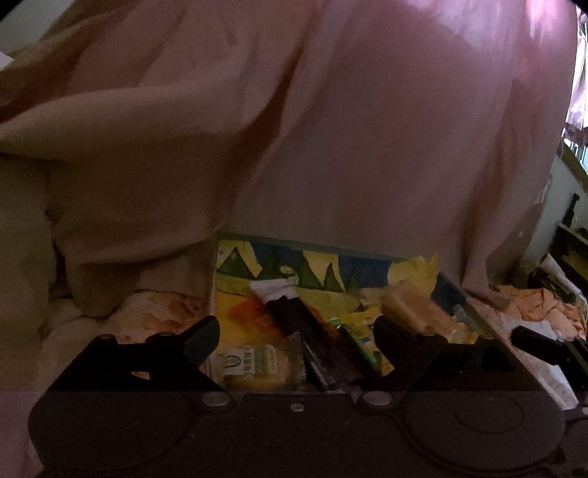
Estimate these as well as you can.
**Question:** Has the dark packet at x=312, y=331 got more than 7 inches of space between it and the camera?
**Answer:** yes

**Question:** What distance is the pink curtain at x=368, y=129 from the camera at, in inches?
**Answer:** about 15.9 inches

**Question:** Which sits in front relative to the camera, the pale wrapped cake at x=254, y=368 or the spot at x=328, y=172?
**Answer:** the pale wrapped cake at x=254, y=368

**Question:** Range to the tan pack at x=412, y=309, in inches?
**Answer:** about 10.7 inches

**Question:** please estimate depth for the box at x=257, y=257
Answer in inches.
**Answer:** about 13.9 inches

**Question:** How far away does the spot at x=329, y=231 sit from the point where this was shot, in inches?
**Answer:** about 17.7 inches

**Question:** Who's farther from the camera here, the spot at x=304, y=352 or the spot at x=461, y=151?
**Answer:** the spot at x=461, y=151

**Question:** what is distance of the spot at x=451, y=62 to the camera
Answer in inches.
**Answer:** about 13.3 inches

